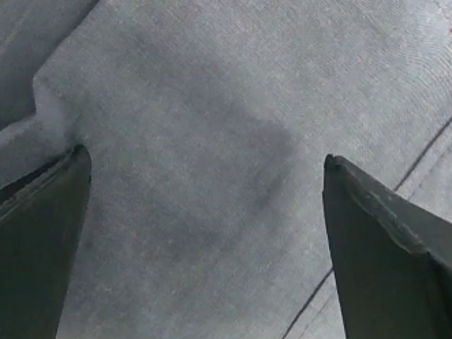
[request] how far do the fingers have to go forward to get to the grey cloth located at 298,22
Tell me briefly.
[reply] 32 millimetres from the fingertips.
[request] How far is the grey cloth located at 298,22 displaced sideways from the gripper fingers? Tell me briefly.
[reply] From here, 26 millimetres right.
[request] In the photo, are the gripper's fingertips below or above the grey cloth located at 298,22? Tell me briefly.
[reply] The gripper's fingertips appear below the grey cloth located at 298,22 in the photo.
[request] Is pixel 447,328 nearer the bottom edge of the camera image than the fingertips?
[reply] Yes.
